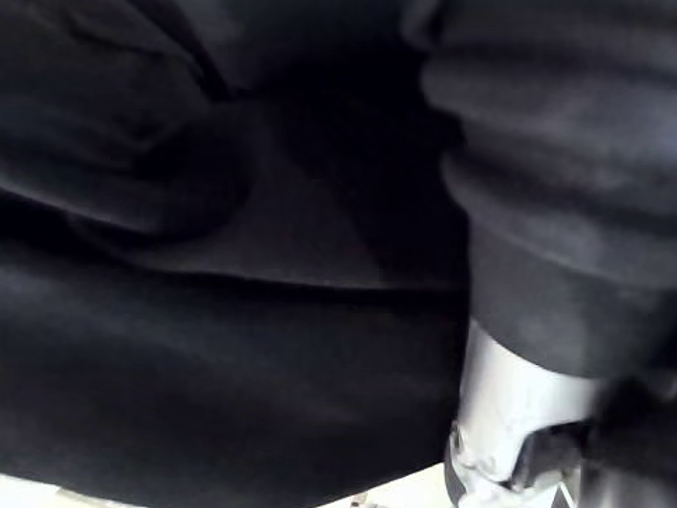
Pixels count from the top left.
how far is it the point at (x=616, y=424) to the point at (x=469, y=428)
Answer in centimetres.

They're about 2.3 centimetres apart.

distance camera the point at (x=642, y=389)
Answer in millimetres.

The depth is 57 millimetres.

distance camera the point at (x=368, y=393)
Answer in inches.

Maybe 3.2 inches.

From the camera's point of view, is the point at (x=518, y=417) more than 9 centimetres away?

no

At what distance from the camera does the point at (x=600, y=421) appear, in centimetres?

The point at (x=600, y=421) sits about 6.2 centimetres away.

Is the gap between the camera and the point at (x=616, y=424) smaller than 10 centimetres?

yes

